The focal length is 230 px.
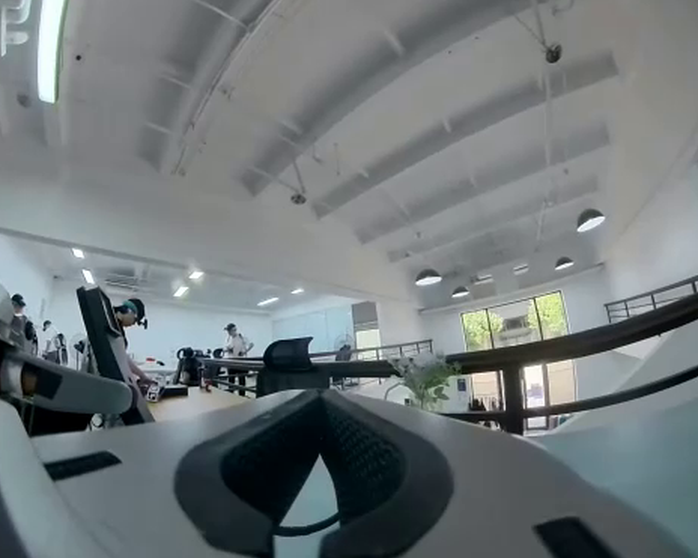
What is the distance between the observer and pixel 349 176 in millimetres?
3492

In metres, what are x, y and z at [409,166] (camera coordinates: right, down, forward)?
(0.920, -1.658, 3.126)

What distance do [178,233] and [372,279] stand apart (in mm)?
3974

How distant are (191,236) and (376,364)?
2.98 meters

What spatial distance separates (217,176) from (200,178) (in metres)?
0.25

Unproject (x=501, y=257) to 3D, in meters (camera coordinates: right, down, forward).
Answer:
(3.840, -0.520, 5.197)

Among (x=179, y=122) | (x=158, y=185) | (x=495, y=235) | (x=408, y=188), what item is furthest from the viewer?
(x=495, y=235)

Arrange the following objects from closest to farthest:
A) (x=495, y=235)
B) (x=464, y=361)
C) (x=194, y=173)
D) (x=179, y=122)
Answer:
(x=464, y=361), (x=179, y=122), (x=194, y=173), (x=495, y=235)

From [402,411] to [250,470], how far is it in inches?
2.38

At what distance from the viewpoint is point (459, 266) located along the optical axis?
19.160 ft

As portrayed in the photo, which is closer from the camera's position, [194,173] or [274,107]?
[274,107]

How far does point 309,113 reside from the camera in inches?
92.67

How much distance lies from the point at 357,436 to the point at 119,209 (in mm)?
3541

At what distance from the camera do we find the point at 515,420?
2.009 ft

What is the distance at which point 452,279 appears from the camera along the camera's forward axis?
5974mm

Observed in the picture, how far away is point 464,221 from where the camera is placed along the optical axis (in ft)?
15.12

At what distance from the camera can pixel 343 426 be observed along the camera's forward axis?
85mm

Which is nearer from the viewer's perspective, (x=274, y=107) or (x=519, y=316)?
(x=274, y=107)

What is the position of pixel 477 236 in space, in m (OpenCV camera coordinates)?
(2.963, -0.957, 4.872)

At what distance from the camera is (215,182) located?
300.2cm

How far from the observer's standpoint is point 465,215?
438.7 cm

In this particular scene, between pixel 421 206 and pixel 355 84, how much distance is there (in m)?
2.70

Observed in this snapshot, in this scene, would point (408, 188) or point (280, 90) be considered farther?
point (408, 188)
